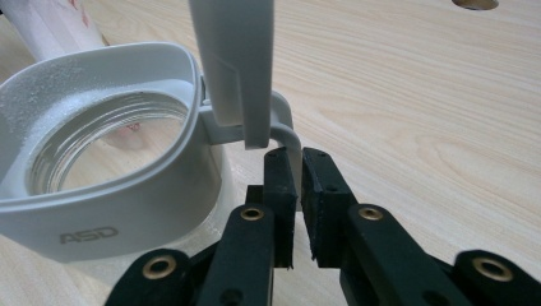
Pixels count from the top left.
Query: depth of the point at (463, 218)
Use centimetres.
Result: 16.4
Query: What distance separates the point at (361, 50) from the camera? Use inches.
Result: 11.1
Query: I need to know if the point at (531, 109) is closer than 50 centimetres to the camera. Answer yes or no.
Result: yes
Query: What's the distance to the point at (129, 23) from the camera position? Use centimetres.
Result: 35.9
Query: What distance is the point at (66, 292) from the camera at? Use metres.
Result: 0.153
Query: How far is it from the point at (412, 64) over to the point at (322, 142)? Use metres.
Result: 0.134
